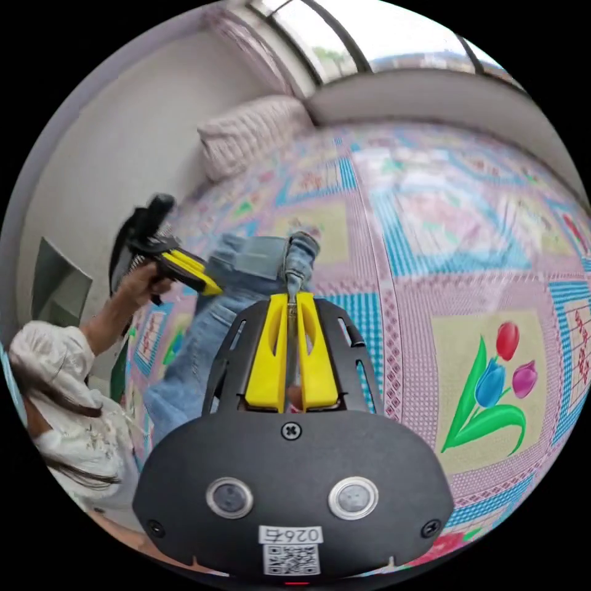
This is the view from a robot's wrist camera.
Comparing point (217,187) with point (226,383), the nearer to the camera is point (226,383).
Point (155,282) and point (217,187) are 129.6 cm apart.
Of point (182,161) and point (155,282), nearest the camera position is point (155,282).
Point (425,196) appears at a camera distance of 23.0 cm.
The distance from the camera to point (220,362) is 7.1 cm.
